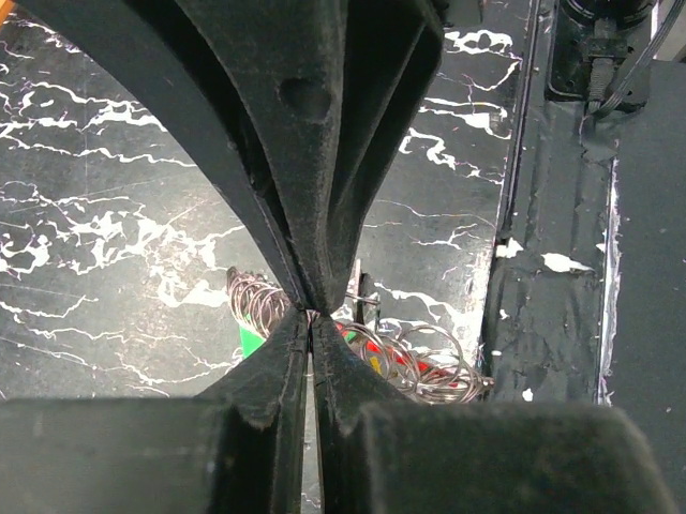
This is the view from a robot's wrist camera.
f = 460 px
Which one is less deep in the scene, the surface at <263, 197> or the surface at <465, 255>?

The surface at <263, 197>

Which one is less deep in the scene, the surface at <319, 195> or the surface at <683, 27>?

The surface at <319, 195>

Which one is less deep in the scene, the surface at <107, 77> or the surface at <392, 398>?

The surface at <392, 398>

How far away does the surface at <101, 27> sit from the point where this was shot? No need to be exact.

7cm

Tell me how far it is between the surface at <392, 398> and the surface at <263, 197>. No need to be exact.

5cm

